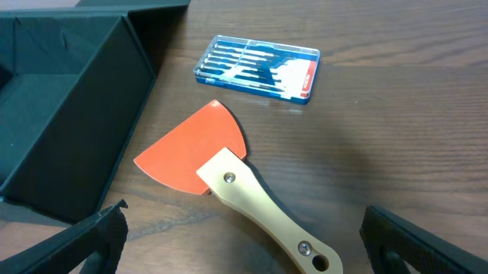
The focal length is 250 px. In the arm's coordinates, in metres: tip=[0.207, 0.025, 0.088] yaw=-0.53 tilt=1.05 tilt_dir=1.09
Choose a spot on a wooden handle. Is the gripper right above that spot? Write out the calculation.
Wooden handle: pixel (229, 178)
Spot straight below the gripper: (254, 265)
Gap right in the picture ~ -0.018 m
Gap up in the picture ~ 0.065 m
Picture right, in the arm's axes = (cos(yaw), sin(yaw)) = (cos(-0.53), sin(-0.53)) = (0.863, -0.506)
Picture up, in the arm's axes = (-sin(yaw), cos(yaw)) = (0.506, 0.863)
Move = gap right * picture right + gap up * picture up = -0.018 * (0.863, -0.506) + 0.065 * (0.506, 0.863) = (0.017, 0.065) m
Target = tip + move = (0.207, 0.025) + (0.017, 0.065) = (0.224, 0.090) m
Distance to move = sqrt(0.017**2 + 0.065**2) = 0.067 m
Lined up (within 0.02 m)? 0.067 >= 0.02, so no
